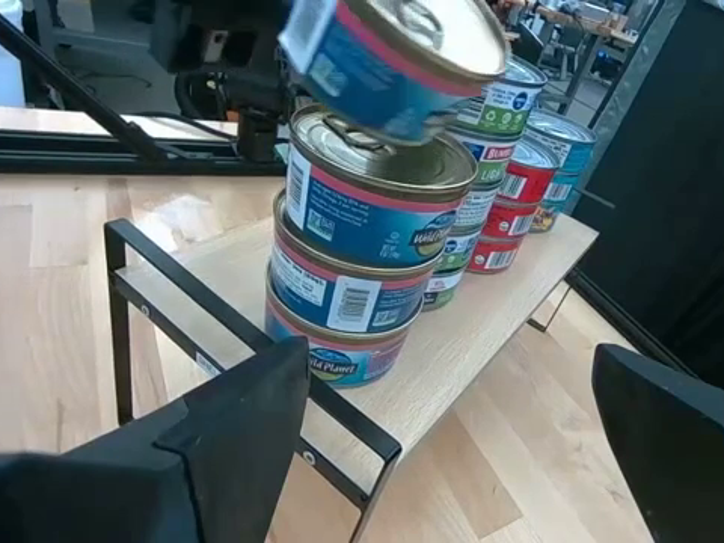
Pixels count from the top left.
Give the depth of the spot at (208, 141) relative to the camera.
Roughly 74.0 cm.
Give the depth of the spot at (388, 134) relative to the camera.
Roughly 17.2 cm.
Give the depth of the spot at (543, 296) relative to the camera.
Roughly 37.4 cm.
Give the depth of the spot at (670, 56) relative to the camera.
Roughly 129.3 cm.
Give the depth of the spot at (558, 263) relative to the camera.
Roughly 42.4 cm.
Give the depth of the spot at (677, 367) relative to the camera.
Roughly 55.2 cm.
